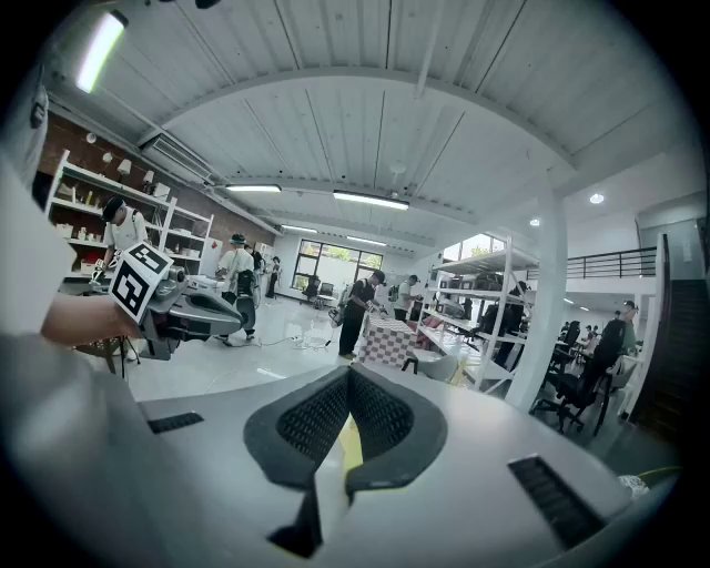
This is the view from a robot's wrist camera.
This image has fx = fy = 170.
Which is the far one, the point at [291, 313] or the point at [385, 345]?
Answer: the point at [291, 313]
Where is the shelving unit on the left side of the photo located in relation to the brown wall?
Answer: The shelving unit stands in front of the brown wall.
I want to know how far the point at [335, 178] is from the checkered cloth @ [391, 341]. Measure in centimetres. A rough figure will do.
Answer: 271 centimetres
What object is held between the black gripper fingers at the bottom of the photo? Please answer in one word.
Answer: Nothing
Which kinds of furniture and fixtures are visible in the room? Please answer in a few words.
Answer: Shelves, table, chairs, ceiling lights, windows
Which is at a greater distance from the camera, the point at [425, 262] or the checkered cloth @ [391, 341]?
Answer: the point at [425, 262]
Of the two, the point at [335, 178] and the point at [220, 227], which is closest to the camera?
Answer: the point at [335, 178]
